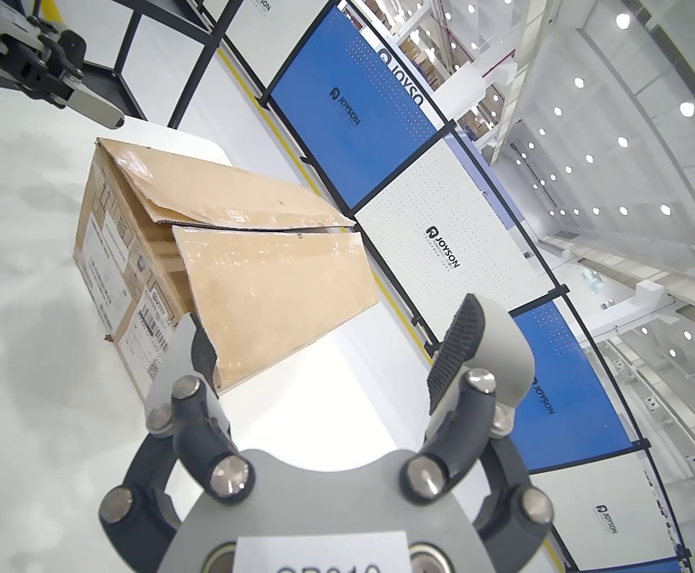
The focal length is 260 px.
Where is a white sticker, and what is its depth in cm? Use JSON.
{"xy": [358, 552], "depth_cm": 4.7}
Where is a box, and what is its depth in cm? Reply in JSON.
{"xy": [242, 265], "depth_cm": 22.4}
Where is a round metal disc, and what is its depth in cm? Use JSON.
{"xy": [117, 504], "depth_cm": 6.2}
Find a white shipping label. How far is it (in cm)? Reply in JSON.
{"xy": [119, 249], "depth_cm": 22.1}
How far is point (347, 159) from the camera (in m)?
2.357
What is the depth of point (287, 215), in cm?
31.0
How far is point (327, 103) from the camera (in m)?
2.286
